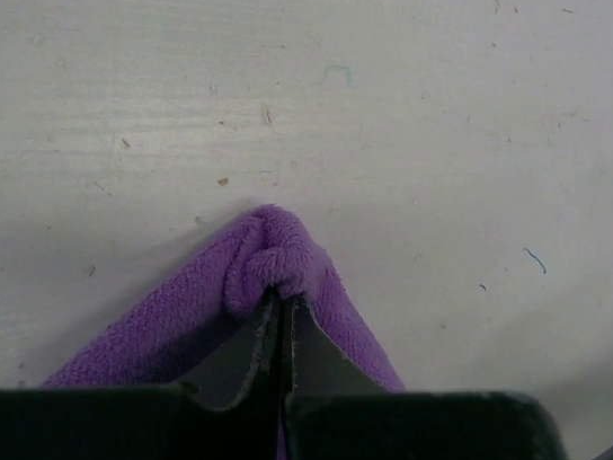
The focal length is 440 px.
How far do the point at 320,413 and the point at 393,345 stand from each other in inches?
6.53

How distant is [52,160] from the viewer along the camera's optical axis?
0.127m

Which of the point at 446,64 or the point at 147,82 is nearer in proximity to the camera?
the point at 147,82

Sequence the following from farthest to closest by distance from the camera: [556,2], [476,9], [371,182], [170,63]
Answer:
[556,2], [476,9], [371,182], [170,63]

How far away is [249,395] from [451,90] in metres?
0.179

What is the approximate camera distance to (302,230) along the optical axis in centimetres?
15.1

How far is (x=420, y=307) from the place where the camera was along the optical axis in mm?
197

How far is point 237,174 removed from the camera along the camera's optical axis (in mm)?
154

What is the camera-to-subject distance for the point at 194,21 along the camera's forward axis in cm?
14.5

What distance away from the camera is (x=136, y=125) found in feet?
0.450

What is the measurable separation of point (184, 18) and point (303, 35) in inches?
1.77

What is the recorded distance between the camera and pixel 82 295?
0.132 m

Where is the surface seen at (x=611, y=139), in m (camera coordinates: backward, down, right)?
(-0.273, -0.058, 0.194)

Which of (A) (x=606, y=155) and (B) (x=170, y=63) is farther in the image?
(A) (x=606, y=155)

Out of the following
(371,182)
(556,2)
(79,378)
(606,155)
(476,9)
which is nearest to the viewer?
(79,378)

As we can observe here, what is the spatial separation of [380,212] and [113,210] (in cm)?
10.3

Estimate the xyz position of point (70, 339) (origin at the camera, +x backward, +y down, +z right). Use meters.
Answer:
(-0.130, 0.033, -0.070)

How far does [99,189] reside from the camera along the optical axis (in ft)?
0.436

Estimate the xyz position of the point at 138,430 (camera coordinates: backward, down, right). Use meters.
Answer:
(-0.032, 0.015, -0.012)

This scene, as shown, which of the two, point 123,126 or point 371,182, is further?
point 371,182

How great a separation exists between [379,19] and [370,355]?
0.135m

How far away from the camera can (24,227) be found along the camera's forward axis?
124 mm

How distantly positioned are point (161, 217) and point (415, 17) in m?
0.139
